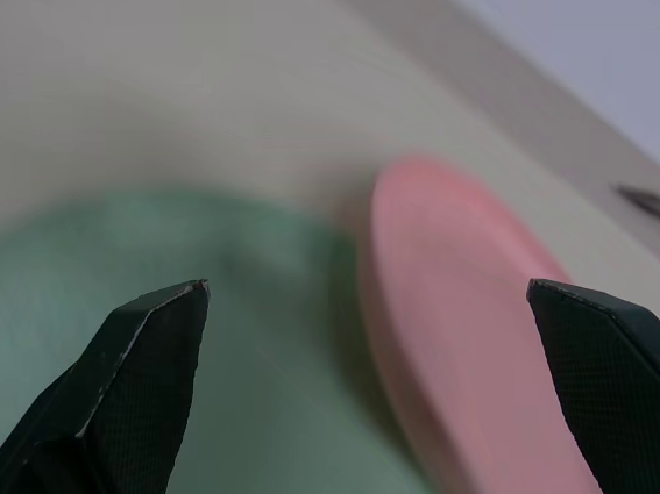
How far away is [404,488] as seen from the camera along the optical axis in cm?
14.8

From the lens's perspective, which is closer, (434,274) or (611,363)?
(611,363)

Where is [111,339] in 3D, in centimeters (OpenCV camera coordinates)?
(-3.3, 1.4, 6.9)

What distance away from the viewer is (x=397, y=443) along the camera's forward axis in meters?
0.157

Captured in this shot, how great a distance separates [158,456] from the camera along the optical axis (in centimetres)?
7.2

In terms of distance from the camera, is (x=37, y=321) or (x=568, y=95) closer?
(x=37, y=321)

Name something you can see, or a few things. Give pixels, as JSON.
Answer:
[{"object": "green plate", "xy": [187, 279]}, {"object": "pink plate", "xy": [468, 371]}]

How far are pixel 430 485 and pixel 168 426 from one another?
113mm

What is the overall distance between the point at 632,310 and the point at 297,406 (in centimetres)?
10.1

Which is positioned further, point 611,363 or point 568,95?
point 568,95

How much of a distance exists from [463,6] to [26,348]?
0.538 metres

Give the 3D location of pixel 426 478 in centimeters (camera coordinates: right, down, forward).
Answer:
(3.3, 8.0, 15.5)

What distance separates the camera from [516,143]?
14.78 inches

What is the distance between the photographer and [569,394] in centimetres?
8.4

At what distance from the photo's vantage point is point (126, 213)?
0.153 meters

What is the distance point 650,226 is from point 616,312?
1.425ft

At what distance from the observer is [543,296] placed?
95 mm

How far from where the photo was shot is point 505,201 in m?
0.304
